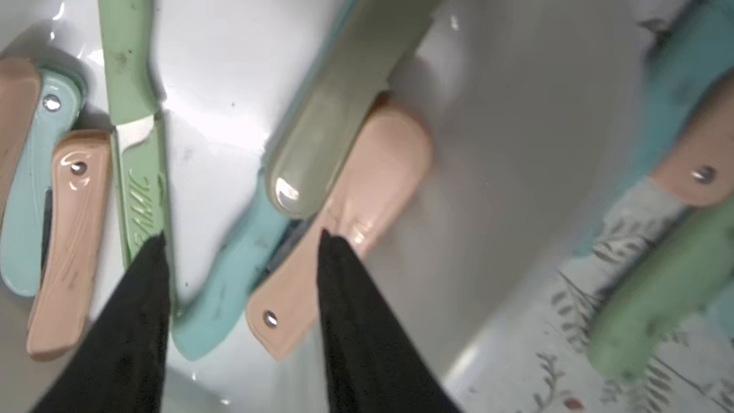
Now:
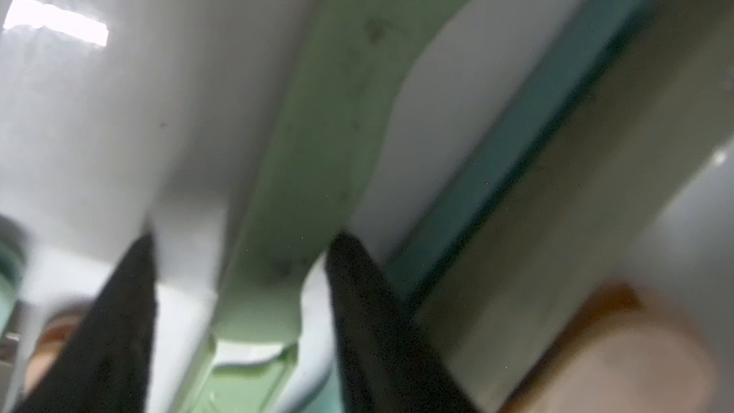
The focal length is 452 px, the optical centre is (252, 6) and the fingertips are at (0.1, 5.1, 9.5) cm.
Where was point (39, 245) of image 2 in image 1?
[94, 76]
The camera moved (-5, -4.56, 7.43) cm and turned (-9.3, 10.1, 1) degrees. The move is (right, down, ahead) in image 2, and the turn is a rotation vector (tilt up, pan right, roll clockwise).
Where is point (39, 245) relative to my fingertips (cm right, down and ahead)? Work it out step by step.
Same point in image 1: (94, 76)
Lens distortion: small
Corrected for the turn = (94, 76) rotated by (9.3, -10.1, -1) degrees = (1, 8)
Disparity in y = 8 - 245 = -237 px
Pixels from centre = 8 - 6 = 2 px
Depth = (focal length × move down - pixels from centre × move ahead) / disparity = (452 × (-4.56) - 2 × 7.43) / (-237) = (-2061.12 - 14.86) / (-237) = -2075.98 / (-237) = 8.8 cm
Right of the camera ≈ -4.1 cm
Down from the camera ≈ 4.3 cm
Offset = (right, down, depth) - fingertips = (-4.1, 4.3, 8.8) - (0.1, 5.1, 9.5) = (-4.2, -0.8, -0.7) cm
Would closing now pinch that exact spot? maybe
